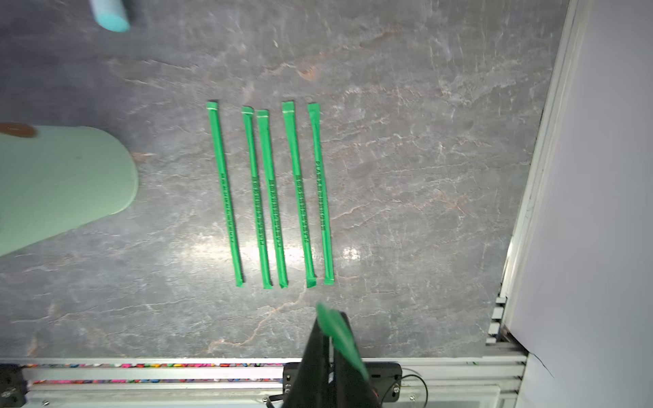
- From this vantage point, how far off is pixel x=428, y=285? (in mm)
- around 353mm
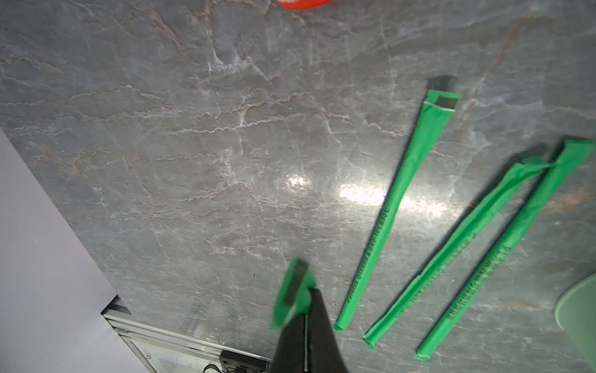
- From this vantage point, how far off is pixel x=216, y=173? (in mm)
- around 157mm
